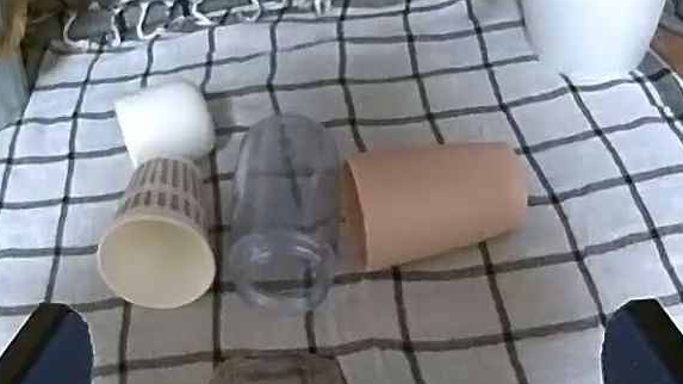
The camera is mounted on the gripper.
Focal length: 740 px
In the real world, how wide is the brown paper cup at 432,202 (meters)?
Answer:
My estimate is 0.065 meters.
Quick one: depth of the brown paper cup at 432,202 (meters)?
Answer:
It's roughly 0.428 meters from the lens.
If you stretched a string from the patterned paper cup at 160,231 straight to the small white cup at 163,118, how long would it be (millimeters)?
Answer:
They're about 118 millimeters apart.
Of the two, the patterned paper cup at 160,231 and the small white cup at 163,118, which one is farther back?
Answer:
The small white cup lies farther out.
